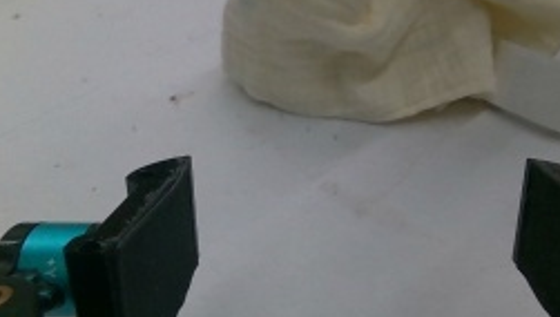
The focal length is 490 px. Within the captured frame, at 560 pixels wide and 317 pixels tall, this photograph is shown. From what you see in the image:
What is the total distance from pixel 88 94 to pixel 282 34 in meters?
0.12

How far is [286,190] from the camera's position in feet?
0.69

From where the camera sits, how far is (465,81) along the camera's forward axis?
0.23m

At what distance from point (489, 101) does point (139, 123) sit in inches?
6.93

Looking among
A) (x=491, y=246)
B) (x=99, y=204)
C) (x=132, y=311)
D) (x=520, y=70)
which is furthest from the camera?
(x=520, y=70)

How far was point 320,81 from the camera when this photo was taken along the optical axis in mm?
234

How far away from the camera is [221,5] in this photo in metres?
0.33

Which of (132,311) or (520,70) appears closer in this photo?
(132,311)

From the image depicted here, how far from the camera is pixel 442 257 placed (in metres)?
0.18

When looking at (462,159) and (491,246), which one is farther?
(462,159)

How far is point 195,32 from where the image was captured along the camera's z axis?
0.30m

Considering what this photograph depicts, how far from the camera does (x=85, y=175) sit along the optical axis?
225 millimetres

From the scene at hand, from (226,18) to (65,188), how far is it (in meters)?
0.11

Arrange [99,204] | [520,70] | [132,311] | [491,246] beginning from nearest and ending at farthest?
[132,311] < [491,246] < [99,204] < [520,70]

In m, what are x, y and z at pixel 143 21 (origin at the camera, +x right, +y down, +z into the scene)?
(-0.087, -0.088, 0.318)

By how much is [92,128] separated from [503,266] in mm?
198

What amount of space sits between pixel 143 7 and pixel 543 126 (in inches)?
10.09

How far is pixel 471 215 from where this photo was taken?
193mm

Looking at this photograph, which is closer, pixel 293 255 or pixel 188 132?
pixel 293 255

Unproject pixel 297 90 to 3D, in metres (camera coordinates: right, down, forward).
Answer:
(0.009, -0.033, 0.233)

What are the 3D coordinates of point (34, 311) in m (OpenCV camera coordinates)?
(-0.031, 0.019, 0.063)

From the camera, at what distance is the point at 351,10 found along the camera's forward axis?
21.2 cm

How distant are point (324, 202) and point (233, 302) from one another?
0.186 feet
